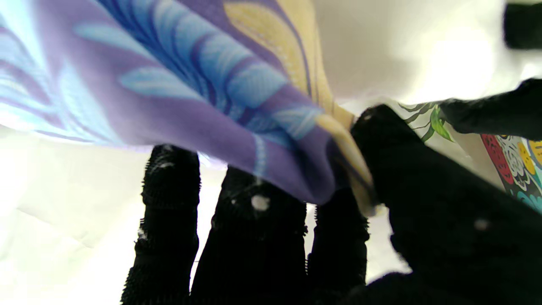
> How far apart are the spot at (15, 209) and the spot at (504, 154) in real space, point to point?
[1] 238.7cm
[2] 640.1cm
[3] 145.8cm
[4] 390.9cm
[3]
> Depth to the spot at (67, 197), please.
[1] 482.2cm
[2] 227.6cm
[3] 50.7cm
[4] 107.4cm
[3]
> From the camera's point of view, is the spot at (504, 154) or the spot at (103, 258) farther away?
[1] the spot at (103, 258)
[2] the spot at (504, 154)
[2]
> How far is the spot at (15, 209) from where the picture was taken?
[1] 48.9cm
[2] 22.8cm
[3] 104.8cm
[1]
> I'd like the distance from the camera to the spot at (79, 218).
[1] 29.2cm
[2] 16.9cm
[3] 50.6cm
[3]
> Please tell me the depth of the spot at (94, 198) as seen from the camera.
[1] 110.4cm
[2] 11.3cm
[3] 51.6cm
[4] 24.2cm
[3]
